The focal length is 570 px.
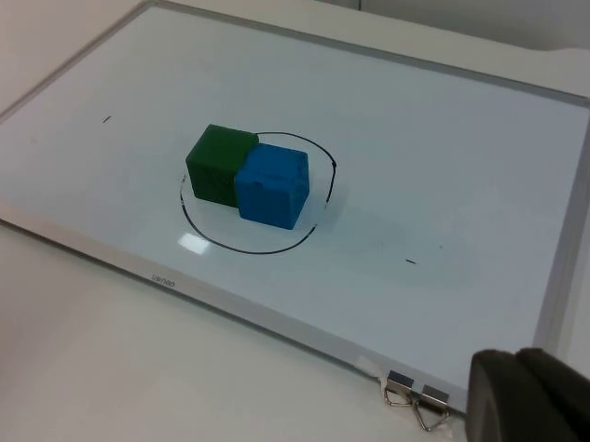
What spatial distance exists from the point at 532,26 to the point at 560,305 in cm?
41.8

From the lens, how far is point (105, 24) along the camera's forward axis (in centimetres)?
75.3

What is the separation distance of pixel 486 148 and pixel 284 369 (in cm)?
30.2

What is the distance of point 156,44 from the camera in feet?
2.33

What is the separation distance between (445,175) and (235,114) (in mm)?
228

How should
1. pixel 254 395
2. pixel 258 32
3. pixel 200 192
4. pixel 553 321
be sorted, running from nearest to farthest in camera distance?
pixel 254 395 → pixel 553 321 → pixel 200 192 → pixel 258 32

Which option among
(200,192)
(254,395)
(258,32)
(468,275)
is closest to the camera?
(254,395)

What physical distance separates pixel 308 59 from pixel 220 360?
1.295ft

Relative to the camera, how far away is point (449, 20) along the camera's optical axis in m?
0.76

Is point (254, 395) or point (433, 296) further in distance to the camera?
point (433, 296)

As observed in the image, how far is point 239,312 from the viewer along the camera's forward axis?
444mm

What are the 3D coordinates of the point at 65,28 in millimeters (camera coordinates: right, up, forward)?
(-297, 250, 750)

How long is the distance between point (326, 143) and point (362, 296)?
0.19 metres

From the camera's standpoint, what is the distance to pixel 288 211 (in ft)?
1.57

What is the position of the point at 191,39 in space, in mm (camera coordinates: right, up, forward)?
(-128, 225, 713)

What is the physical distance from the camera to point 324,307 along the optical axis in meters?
0.44

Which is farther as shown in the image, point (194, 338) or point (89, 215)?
point (89, 215)

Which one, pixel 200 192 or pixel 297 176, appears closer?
pixel 297 176

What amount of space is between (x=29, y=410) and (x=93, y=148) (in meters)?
0.28

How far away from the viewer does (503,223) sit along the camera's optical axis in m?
0.49

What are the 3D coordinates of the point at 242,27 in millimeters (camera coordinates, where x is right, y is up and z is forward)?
(-66, 245, 729)

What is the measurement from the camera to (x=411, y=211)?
1.663ft

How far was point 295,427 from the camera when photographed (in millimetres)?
383
